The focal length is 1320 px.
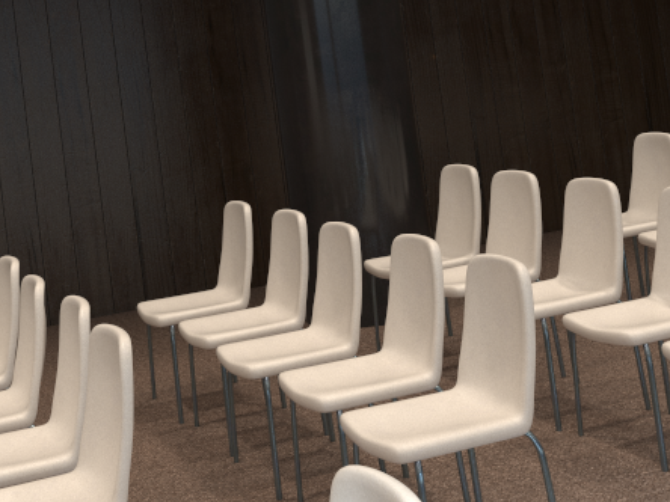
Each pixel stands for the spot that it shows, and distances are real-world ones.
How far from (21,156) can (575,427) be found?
14.2 ft

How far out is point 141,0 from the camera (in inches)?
341

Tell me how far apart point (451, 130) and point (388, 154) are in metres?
2.21

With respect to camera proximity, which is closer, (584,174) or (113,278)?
(113,278)

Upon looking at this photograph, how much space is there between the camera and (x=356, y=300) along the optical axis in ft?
16.9

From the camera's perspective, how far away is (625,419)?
5.55 m

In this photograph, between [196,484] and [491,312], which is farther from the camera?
[196,484]

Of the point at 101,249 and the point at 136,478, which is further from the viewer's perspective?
the point at 101,249

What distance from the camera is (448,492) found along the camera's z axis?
4957mm

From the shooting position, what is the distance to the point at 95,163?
865 cm

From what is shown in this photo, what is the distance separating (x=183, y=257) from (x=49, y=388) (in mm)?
2088

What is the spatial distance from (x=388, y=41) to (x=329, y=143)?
676 millimetres

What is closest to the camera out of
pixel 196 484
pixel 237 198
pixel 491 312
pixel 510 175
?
pixel 491 312

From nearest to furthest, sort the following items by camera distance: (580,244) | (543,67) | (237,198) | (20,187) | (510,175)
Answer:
1. (580,244)
2. (510,175)
3. (20,187)
4. (237,198)
5. (543,67)

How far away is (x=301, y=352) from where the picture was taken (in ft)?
17.1

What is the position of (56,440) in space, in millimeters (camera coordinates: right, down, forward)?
(-893, 600, 4378)

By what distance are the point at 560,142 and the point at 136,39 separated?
3321mm

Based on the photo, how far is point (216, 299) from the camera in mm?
6459

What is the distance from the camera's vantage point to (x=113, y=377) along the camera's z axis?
386 centimetres

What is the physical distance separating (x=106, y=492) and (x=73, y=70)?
519 centimetres

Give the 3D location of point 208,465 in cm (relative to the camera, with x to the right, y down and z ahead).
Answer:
(-51, 83, 553)

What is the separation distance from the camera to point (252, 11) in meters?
8.98

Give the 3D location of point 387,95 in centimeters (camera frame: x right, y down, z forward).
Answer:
(30, -87, 751)
